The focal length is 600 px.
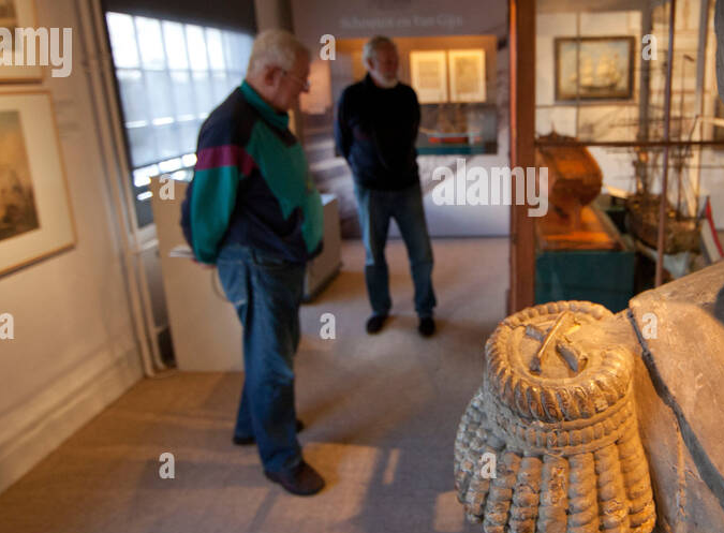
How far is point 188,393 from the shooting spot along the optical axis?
13.1 feet

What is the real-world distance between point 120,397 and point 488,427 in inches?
137

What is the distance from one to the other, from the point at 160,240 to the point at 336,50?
3210mm

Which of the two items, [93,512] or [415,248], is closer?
[93,512]

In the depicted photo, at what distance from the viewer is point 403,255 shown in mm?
6401

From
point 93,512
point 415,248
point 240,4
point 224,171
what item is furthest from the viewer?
point 240,4

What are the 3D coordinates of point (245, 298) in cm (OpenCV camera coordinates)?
(-46, 13, 270)

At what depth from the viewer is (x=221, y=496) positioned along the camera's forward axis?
298cm

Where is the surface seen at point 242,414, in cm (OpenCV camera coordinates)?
(-57, 75, 331)

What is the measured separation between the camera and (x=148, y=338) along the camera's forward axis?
426 centimetres

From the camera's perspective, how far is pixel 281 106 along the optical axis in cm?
255

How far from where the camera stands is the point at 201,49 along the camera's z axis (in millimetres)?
5178

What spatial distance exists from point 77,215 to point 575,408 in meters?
3.47

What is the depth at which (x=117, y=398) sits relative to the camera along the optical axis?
13.2 feet

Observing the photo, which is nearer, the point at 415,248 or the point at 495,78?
the point at 415,248

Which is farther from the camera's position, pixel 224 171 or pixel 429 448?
pixel 429 448

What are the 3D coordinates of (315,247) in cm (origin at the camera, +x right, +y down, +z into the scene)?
(-18, -9, 276)

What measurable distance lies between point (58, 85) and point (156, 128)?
106cm

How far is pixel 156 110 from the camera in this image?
4616mm

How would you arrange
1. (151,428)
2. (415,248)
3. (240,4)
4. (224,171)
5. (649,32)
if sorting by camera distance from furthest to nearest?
(240,4), (415,248), (151,428), (224,171), (649,32)

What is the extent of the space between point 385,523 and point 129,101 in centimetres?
316

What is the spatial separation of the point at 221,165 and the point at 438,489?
172cm

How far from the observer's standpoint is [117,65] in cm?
408
